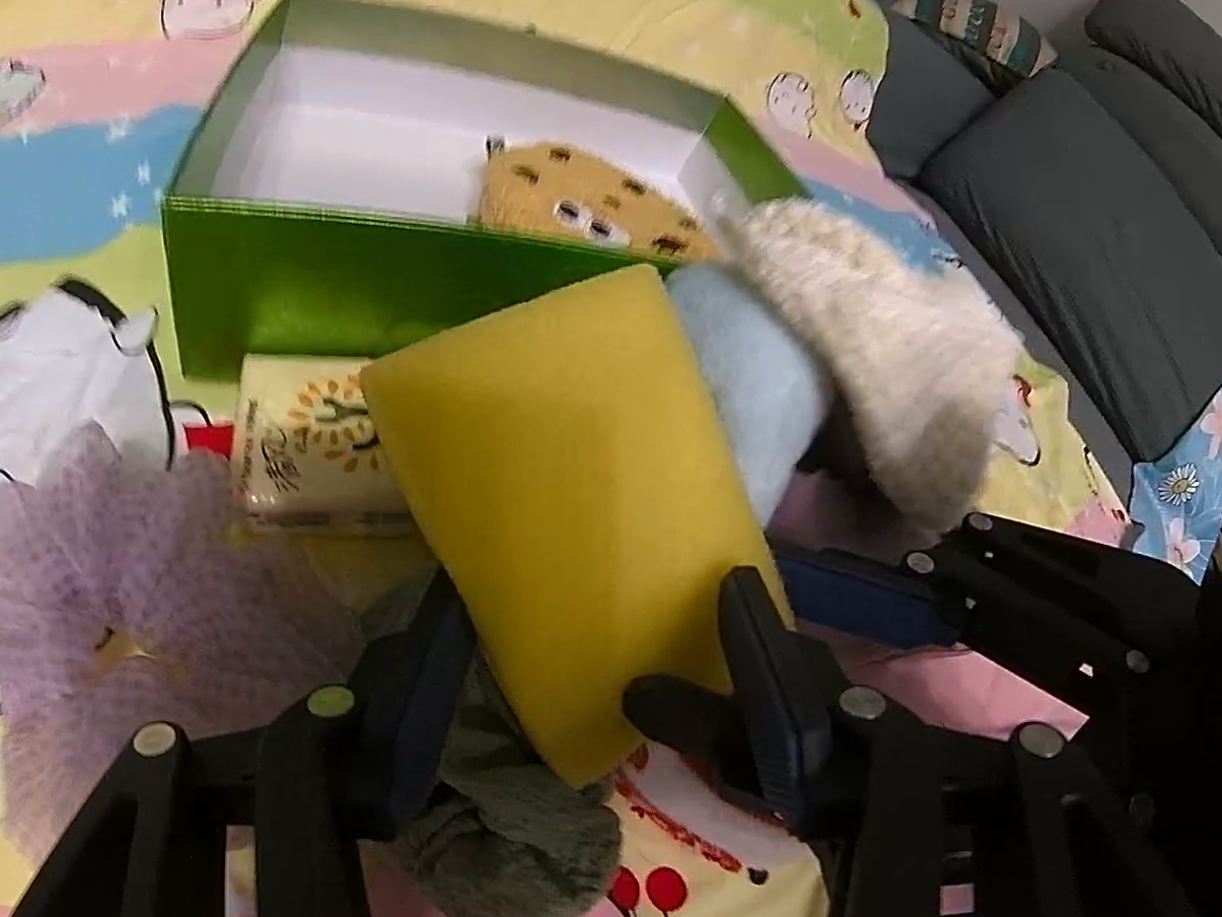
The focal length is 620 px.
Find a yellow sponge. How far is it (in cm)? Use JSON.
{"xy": [564, 473], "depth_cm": 10.9}
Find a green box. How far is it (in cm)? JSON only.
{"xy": [402, 270], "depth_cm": 16.2}
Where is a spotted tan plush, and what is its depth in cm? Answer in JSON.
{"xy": [584, 199], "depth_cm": 27.6}
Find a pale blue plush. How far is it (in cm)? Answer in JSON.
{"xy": [757, 371], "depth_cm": 15.1}
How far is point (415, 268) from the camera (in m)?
0.162
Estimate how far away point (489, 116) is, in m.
0.318
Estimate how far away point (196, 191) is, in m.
0.149
